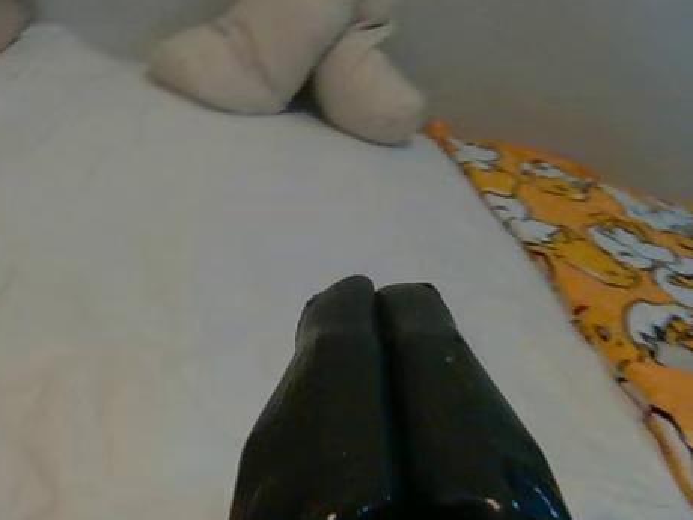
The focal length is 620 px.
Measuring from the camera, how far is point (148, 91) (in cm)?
95.1

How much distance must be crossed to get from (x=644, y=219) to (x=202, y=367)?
3.185 feet

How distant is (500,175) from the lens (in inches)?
43.40

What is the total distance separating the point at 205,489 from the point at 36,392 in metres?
0.124

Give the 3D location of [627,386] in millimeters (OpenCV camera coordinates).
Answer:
(268, 121, 597)

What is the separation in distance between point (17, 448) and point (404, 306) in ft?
1.083

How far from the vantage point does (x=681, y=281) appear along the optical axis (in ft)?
2.941

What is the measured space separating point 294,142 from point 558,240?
0.415m

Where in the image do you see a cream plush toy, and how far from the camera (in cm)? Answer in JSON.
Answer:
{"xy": [291, 39], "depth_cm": 101.0}

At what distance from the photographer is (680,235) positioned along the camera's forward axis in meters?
1.122

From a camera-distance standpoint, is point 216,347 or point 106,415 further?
point 216,347

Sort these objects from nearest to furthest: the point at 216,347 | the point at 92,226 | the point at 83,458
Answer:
the point at 83,458
the point at 216,347
the point at 92,226

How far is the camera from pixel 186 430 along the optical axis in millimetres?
388

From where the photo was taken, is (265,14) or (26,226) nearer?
(26,226)

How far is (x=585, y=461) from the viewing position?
48.7cm

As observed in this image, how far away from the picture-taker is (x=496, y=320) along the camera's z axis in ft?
2.126

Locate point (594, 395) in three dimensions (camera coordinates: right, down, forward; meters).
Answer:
(0.229, 0.126, 0.577)

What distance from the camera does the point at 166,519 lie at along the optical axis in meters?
0.328
